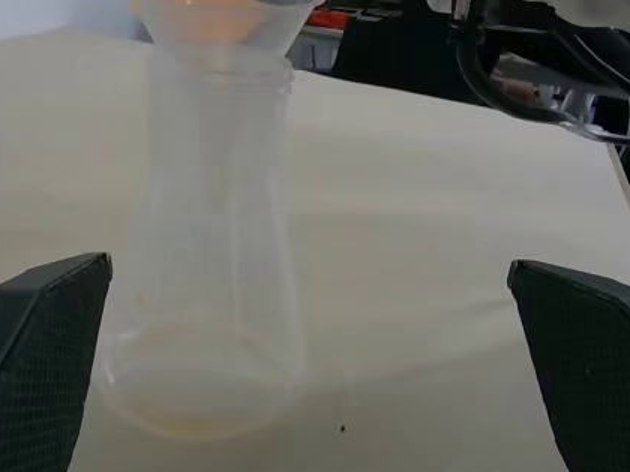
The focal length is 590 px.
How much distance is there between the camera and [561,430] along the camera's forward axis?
87mm

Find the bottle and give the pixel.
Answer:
(213,252)

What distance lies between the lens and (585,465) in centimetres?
8.0

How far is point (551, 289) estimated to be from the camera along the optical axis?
0.299 ft

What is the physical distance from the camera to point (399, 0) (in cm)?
21.8

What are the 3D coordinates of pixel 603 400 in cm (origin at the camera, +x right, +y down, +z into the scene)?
(3.6, 2.1, 7.7)

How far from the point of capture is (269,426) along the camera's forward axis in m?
0.221

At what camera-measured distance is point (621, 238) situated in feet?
1.580

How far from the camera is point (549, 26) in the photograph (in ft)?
0.816

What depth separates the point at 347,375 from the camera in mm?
256

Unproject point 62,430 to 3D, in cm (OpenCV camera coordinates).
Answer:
(-3.4, 2.6, 7.6)

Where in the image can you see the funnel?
(237, 9)

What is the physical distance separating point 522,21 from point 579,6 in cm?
2.1
